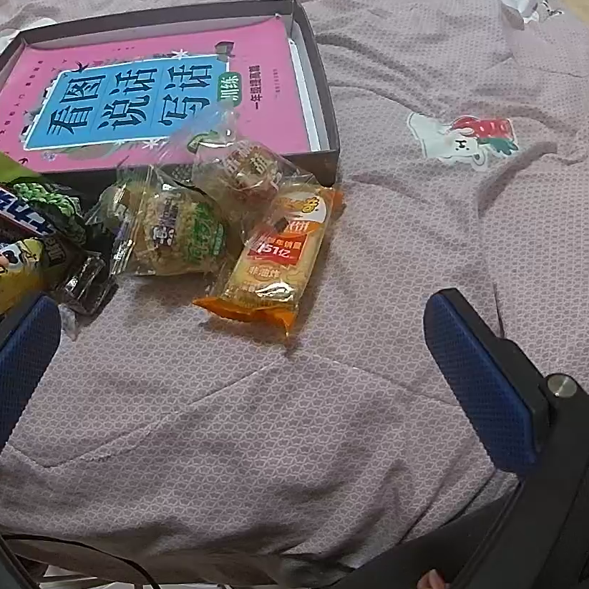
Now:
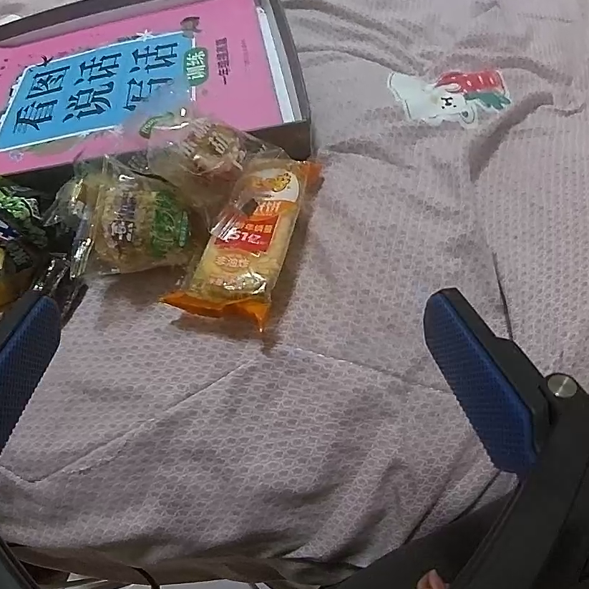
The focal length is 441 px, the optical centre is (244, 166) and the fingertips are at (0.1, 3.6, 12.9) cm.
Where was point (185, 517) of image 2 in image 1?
[198, 506]
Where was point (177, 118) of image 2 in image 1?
[222, 137]
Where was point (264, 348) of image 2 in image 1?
[286, 352]
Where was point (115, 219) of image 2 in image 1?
[157, 224]
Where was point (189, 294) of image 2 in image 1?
[222, 298]
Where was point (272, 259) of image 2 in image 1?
[300, 272]
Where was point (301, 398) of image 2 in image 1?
[316, 399]
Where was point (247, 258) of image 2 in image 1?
[278, 270]
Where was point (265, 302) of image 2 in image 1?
[293, 310]
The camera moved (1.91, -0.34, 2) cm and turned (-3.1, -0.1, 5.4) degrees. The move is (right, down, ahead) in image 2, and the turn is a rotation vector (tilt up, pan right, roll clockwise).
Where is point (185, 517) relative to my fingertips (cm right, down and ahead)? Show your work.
Same point in image 1: (198, 506)
Lens distortion: too large to triangulate
Depth by eye ~ 14.3 cm
Right of the camera ~ -2.5 cm
Down from the camera ~ 15.0 cm
Offset = (right, down, depth) - fingertips = (-2.5, 15.0, 14.3) - (0.1, 3.6, 12.9) = (-2.6, 11.4, 1.4) cm
Is that point where the fingertips would close? no
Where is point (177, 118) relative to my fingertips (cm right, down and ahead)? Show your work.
Same point in image 1: (222, 137)
Lens distortion: small
Corrected for the turn = (222, 137) rotated by (3.1, 0.1, -5.4) degrees = (219, 115)
Disparity in x = 219 - 177 = 42 px
Pixels from centre = 219 - 244 = -25 px
Depth = (focal length * move right - pixels from centre * move ahead) / disparity = (441 * 1.91 - (-25) * 2) / 42 = (842.31 - (-50)) / 42 = 892.31 / 42 = 21.2 cm
Right of the camera = (x - centre x) * depth / focal length = (177 - 244) * 21.2 / 441 = -3.2 cm
Down from the camera = (y - centre y) * depth / focal length = (118 - 166) * 21.2 / 441 = -2.3 cm
Offset = (right, down, depth) - fingertips = (-3.2, -2.3, 21.2) - (0.1, 3.6, 12.9) = (-3.3, -5.9, 8.3) cm
Is that point where the fingertips would close? no
